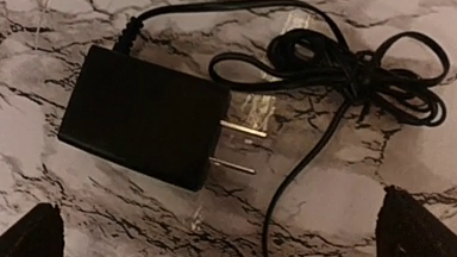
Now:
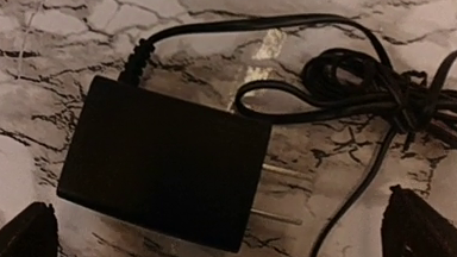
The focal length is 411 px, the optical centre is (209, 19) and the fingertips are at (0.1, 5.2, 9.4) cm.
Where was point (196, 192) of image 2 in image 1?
[165, 140]
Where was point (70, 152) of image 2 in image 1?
[69, 107]
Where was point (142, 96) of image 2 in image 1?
[128, 63]
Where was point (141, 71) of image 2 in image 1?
[131, 43]
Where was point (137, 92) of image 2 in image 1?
[126, 59]
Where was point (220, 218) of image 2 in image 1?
[184, 163]
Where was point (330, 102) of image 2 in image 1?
[287, 74]
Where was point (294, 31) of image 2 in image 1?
[265, 13]
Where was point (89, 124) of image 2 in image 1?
[85, 85]
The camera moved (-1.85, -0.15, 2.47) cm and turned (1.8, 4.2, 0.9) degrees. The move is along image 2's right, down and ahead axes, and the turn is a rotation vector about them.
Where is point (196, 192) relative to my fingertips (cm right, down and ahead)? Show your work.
In image 1: (165, 140)
Lens distortion: noticeable, but triangulation still works here
With the camera's turn undone = (165, 140) rotated by (-1.8, -4.2, -0.9) degrees = (136, 156)
Disparity in x = 136 - 196 = -60 px
Pixels from centre = 136 - 209 = -73 px
Depth = (focal length * move right - pixels from centre * move ahead) / disparity = (411 * (-1.85) - (-73) * 2.47) / (-60) = (-760.35 - (-180.31)) / (-60) = -580.04 / (-60) = 9.7 cm
Right of the camera: about -0.3 cm
Down from the camera: about 4.3 cm
From the fingertips = (right, down, depth) - fingertips = (-0.3, 4.3, 9.7) - (0.1, 5.2, 9.4) = (-0.4, -0.9, 0.3) cm
Between the fingers? maybe
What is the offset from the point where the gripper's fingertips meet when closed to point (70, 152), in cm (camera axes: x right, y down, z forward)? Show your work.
In image 1: (69, 107)
Lens distortion: noticeable, but triangulation still works here
With the camera's turn undone = (69, 107) rotated by (-1.8, -4.2, -0.9) degrees = (35, 126)
Disparity in x = 35 - 70 = -35 px
Pixels from centre = 35 - 209 = -174 px
Depth = (focal length * move right - pixels from centre * move ahead) / disparity = (411 * (-1.85) - (-174) * 2.47) / (-35) = (-760.35 - (-429.78)) / (-35) = -330.57 / (-35) = 9.4 cm
Right of the camera: about -3.4 cm
Down from the camera: about 3.3 cm
From the fingertips = (right, down, depth) - fingertips = (-3.4, 3.3, 9.4) - (0.1, 5.2, 9.4) = (-3.5, -1.9, 0.0) cm
Between the fingers? maybe
